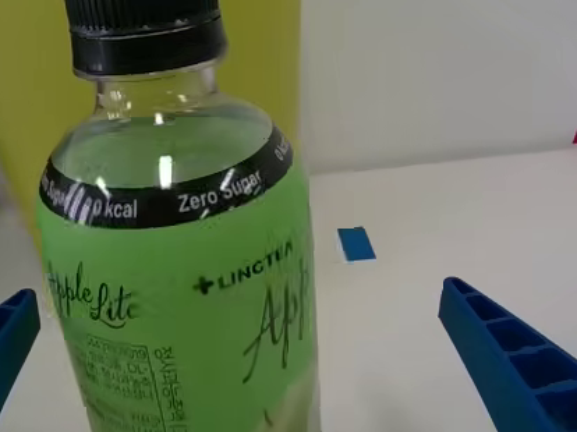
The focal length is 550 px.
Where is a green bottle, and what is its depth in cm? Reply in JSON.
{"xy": [179, 248], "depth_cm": 9.9}
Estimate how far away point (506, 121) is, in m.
0.458
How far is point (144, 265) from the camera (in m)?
0.100
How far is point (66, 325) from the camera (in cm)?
11.6
